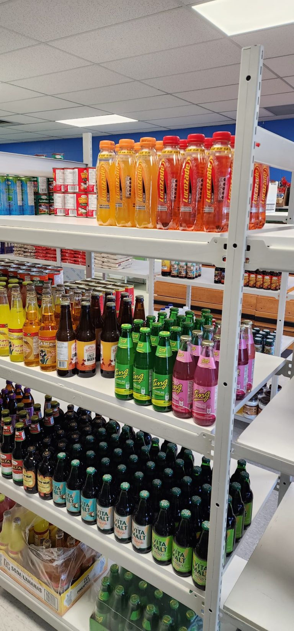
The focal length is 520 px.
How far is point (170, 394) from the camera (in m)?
1.299
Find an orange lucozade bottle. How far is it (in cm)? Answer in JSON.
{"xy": [217, 184], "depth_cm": 113.4}
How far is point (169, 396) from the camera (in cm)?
129.4
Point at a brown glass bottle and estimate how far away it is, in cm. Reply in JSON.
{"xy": [65, 343], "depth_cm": 148.4}
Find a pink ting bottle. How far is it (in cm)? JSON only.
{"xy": [205, 387], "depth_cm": 120.4}
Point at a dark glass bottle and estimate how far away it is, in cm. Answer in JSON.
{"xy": [142, 525], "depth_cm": 142.4}
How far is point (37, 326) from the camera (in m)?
1.599
